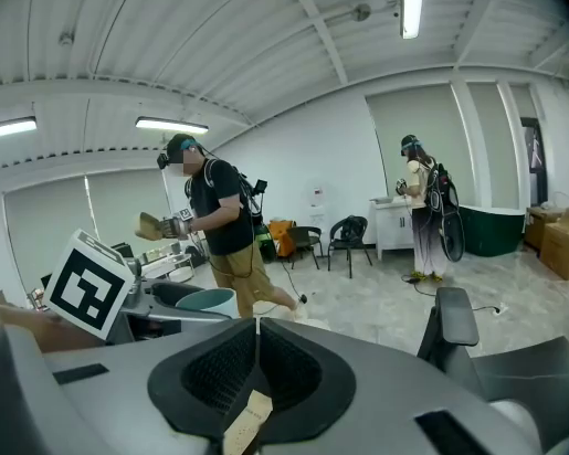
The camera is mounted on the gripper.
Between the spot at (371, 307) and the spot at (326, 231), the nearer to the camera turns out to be the spot at (371, 307).
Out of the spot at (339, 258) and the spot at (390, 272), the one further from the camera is the spot at (339, 258).
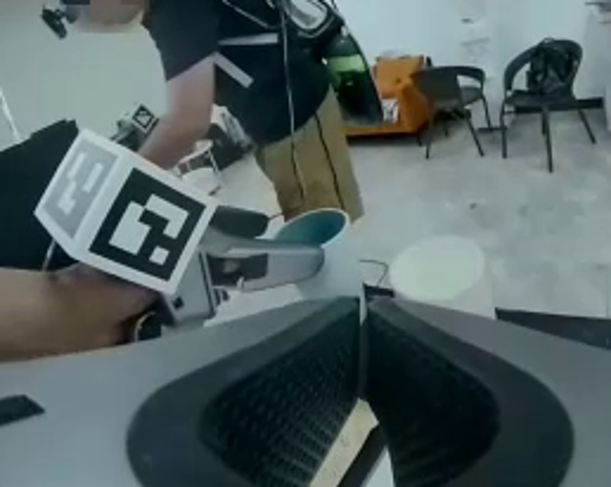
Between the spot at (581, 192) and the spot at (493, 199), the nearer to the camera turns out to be the spot at (581, 192).
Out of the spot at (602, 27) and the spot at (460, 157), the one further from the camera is the spot at (460, 157).
